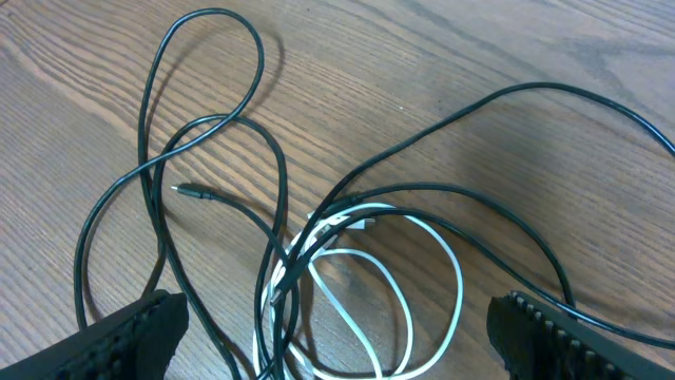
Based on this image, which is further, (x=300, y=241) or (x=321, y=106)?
(x=321, y=106)

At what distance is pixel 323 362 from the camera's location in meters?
0.21

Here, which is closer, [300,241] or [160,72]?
[300,241]

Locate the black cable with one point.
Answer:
(282, 181)

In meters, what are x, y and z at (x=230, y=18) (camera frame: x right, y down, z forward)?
(-0.102, -0.161, 0.318)

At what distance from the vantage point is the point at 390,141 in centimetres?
25.7

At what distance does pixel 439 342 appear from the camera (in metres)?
0.21

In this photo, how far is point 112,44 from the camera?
321 mm

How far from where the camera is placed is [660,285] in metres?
0.21

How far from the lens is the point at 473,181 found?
0.24 m

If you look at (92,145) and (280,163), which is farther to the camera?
(92,145)

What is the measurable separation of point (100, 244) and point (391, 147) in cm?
22.7

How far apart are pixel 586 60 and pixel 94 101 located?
16.23 inches

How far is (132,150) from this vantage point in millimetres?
277

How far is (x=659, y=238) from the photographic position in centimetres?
21.5

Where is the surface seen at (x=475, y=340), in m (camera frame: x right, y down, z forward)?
(0.081, 0.090, 0.205)

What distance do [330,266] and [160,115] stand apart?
192 mm

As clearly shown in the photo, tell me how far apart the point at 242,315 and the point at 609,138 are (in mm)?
282
